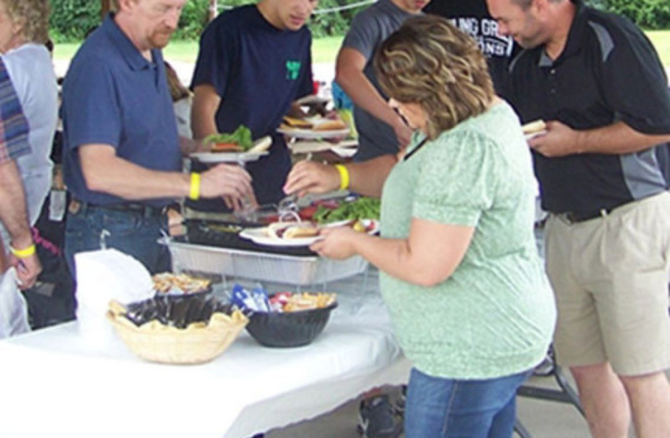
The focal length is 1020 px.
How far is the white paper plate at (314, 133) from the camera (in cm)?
357.8
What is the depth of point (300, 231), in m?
2.223
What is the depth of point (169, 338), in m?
1.908
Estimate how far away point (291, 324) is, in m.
2.055
